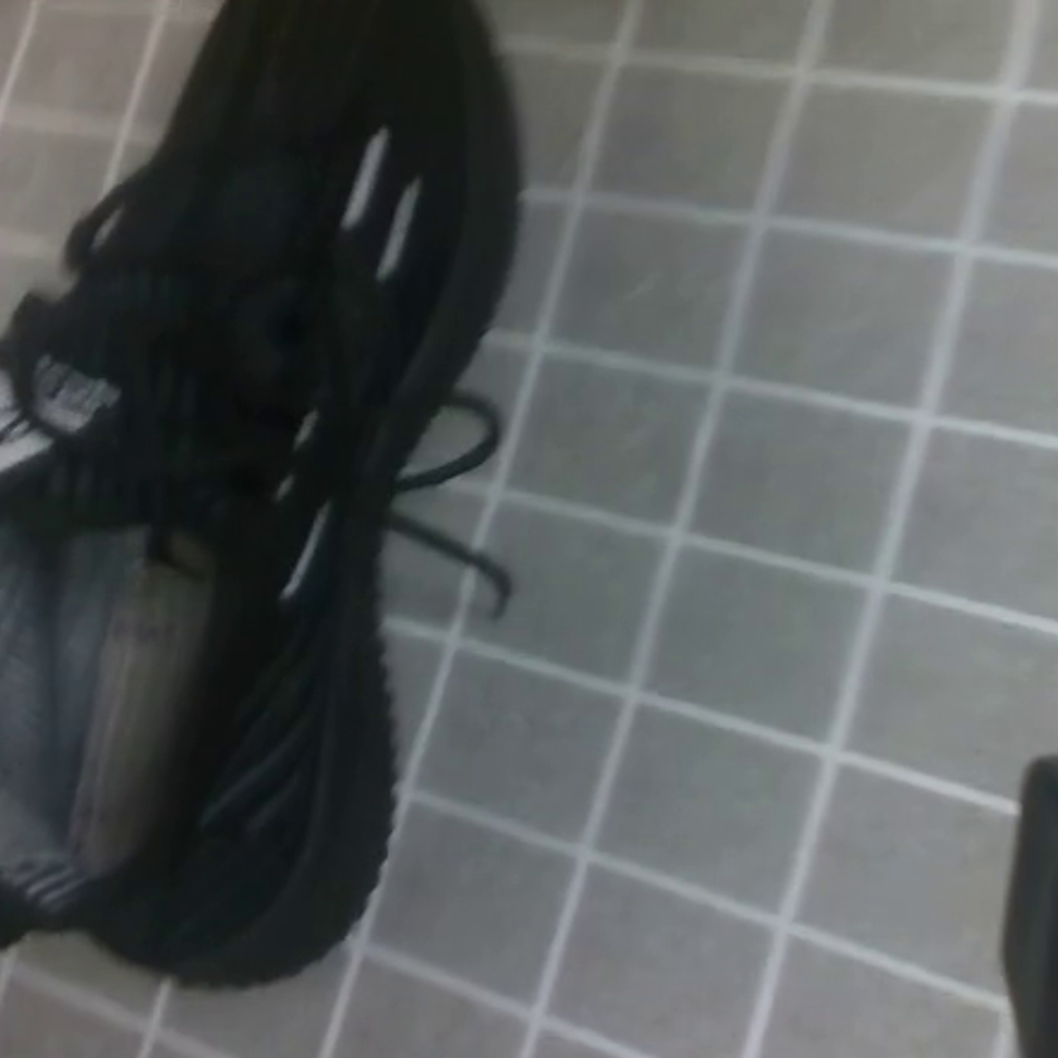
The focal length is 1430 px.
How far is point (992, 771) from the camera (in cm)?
30.7
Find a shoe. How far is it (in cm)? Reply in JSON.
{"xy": [209, 506], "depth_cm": 33.5}
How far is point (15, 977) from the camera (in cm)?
38.3
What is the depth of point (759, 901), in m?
0.319
